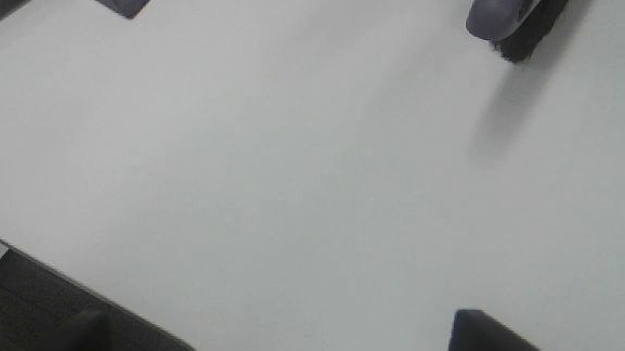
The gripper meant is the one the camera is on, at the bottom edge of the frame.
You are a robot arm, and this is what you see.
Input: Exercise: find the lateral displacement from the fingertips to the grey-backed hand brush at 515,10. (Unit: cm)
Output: 14 centimeters right
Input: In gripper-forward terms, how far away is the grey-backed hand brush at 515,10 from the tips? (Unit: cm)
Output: 22 centimeters
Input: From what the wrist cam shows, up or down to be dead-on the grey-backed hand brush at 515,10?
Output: Up
